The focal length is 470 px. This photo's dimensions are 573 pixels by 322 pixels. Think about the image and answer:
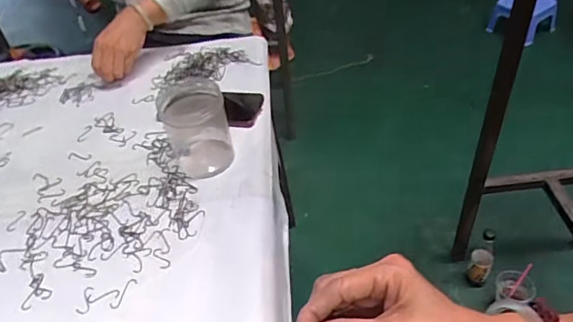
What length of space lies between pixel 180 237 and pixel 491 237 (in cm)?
98.7

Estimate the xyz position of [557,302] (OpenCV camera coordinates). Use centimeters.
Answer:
(79.2, 41.4, 137.9)

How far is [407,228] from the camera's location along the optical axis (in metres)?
1.674

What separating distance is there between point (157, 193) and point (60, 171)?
174 millimetres

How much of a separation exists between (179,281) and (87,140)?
34.0 centimetres

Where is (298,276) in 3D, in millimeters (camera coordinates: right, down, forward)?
(40, 380, 1550)

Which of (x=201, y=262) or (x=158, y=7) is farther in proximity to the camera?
(x=158, y=7)

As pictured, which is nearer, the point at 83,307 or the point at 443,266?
the point at 83,307

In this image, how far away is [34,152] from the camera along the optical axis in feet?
2.463

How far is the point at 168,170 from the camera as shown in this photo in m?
0.692

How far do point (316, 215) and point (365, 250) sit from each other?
0.236 m

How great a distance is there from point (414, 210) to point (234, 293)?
128.0 cm

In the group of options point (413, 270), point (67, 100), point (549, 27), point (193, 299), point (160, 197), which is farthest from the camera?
point (549, 27)

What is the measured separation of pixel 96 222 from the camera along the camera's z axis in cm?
63.2

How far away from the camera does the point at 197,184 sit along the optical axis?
664mm

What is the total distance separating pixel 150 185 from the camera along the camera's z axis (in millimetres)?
672

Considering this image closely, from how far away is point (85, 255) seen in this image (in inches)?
23.41

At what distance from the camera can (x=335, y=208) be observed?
169.3cm

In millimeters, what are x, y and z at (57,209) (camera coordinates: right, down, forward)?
(-320, 67, 657)

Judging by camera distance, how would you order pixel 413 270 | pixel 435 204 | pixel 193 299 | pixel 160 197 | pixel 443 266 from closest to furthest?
pixel 413 270 < pixel 193 299 < pixel 160 197 < pixel 443 266 < pixel 435 204

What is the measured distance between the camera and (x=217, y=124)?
69.2 cm

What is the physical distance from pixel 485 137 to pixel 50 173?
36.70 inches

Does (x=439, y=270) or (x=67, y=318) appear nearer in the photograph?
(x=67, y=318)
